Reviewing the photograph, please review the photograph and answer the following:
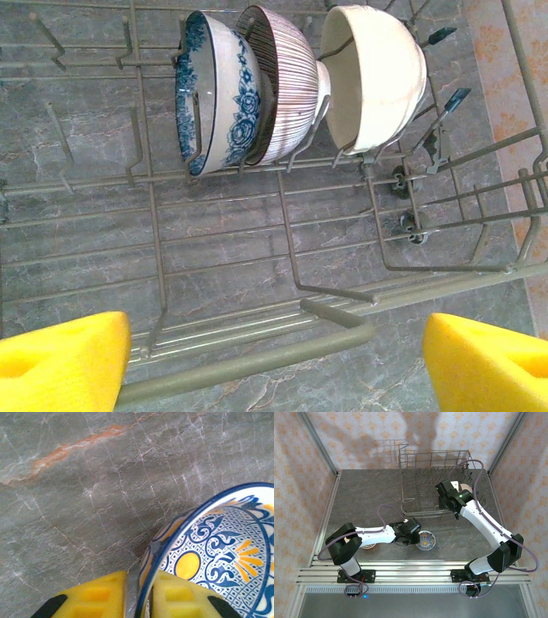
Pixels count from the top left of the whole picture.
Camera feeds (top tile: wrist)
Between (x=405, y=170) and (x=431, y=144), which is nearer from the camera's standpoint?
(x=431, y=144)

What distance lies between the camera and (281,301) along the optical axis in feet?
1.021

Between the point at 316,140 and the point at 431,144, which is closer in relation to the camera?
the point at 431,144

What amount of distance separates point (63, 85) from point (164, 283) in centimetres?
20.2

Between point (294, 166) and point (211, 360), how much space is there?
191 millimetres

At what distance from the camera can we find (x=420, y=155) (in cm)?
38.6

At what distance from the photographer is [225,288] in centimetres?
30.2

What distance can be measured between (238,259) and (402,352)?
0.621ft

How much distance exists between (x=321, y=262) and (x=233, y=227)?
0.093 m

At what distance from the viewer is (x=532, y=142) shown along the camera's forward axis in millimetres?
438

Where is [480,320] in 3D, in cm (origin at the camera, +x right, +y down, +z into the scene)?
(22.2, 12.8, 36.2)

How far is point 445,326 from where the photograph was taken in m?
0.083

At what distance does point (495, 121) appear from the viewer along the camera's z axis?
0.487 meters

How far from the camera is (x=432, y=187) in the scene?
38.2 cm

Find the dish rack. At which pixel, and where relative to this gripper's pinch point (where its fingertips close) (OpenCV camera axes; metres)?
(334,313), offset (0.023, 0.011, 0.046)

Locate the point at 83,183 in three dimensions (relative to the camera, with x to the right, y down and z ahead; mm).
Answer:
(-168, -16, 288)

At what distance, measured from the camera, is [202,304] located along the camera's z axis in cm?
29.4

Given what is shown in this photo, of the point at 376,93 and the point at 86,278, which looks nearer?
the point at 376,93
